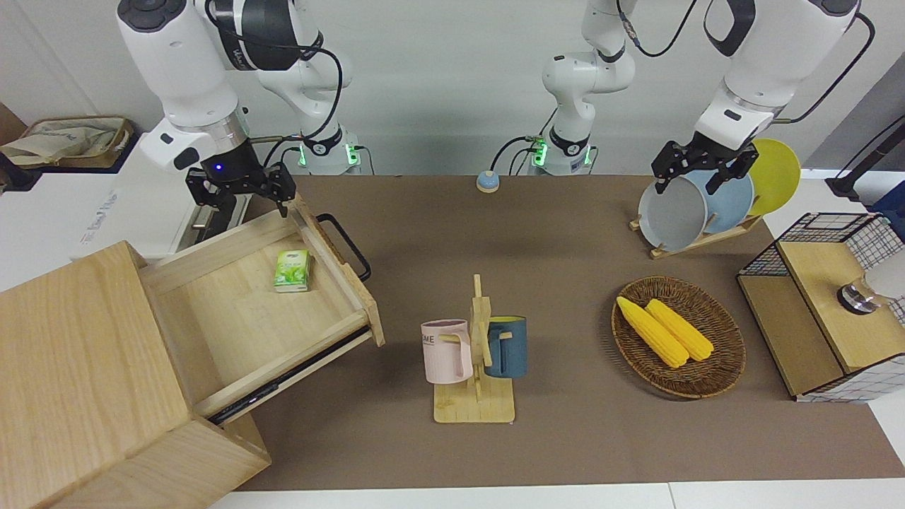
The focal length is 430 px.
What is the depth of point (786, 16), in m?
0.50
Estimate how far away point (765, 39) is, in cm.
52.6
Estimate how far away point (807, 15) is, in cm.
48.5
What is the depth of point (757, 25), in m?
0.54
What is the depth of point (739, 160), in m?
0.71
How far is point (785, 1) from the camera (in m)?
0.50
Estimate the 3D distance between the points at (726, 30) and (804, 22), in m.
0.10
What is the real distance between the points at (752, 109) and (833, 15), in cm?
12.4
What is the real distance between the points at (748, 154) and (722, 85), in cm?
15.2
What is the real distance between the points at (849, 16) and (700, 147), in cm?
22.0
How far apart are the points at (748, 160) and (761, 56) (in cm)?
20.9
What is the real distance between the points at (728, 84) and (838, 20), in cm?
12.5
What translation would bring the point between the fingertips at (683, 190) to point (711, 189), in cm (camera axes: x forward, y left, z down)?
-1.2, -4.3, -0.1
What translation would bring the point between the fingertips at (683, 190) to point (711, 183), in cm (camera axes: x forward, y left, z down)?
-1.2, -4.3, -1.1
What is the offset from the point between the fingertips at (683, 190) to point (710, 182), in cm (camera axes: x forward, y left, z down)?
-1.0, -4.4, -1.4
